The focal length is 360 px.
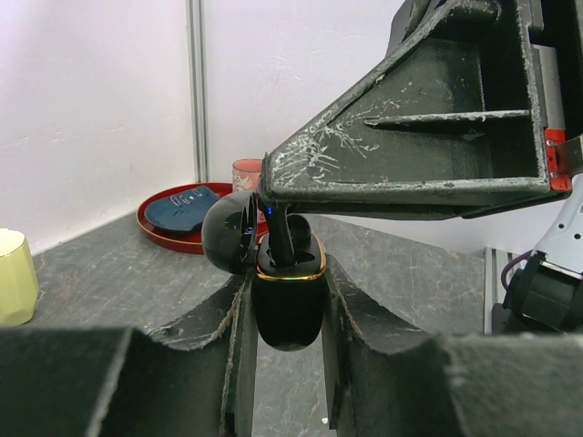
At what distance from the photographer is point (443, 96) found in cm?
11.7

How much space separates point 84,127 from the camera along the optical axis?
0.668 m

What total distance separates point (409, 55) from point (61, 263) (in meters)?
0.654

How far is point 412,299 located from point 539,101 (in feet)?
1.646

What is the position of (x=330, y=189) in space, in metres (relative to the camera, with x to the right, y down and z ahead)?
(0.010, -0.008, 0.102)

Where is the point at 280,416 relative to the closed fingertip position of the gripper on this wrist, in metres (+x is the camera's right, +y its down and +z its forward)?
(-0.016, 0.190, 0.226)

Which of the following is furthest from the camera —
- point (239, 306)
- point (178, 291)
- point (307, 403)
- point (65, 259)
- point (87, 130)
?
point (87, 130)

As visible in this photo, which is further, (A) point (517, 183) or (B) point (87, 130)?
(B) point (87, 130)

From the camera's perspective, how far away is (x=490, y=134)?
0.379ft

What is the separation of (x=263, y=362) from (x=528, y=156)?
401 mm

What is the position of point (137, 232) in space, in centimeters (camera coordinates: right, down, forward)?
(-31.4, 2.5, 69.9)

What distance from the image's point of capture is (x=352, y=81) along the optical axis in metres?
0.728

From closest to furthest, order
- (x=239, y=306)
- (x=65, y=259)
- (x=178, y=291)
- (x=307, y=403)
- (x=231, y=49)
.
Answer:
(x=239, y=306) → (x=307, y=403) → (x=178, y=291) → (x=65, y=259) → (x=231, y=49)

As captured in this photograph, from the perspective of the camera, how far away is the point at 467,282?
2.036 ft

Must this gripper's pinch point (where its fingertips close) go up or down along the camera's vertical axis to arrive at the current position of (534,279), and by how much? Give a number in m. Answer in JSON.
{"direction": "down", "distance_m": 0.049}

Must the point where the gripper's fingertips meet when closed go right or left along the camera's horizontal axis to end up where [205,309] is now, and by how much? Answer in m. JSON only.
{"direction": "left", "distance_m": 0.022}

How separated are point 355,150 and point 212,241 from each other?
50 mm

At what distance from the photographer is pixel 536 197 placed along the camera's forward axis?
10.8 cm

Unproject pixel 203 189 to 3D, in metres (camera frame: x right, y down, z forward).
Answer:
(-0.216, -0.069, 0.829)

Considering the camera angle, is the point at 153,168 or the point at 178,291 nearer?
the point at 178,291

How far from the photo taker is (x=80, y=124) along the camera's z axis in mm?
659

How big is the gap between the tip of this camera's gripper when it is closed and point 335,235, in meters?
0.603

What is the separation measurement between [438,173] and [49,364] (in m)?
0.108

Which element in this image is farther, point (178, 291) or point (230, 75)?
point (230, 75)

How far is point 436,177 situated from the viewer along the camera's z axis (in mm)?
111

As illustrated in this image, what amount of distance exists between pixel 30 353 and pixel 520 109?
0.127 meters

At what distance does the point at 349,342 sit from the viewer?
0.071 metres
